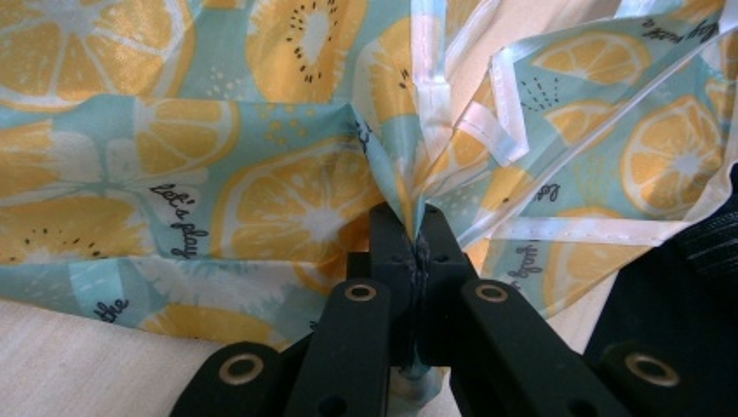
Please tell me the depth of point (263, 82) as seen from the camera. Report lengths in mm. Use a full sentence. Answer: Point (263, 82) lies at roughly 132 mm from the camera.
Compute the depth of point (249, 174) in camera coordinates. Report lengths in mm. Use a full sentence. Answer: The range from the camera to point (249, 174) is 104 mm.
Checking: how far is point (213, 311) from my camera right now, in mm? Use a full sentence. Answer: From the viewpoint of this photo, point (213, 311) is 101 mm away.
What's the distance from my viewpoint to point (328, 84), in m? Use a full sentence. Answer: Point (328, 84) is at a depth of 0.115 m.
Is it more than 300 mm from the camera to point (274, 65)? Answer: no
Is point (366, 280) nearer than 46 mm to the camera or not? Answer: no
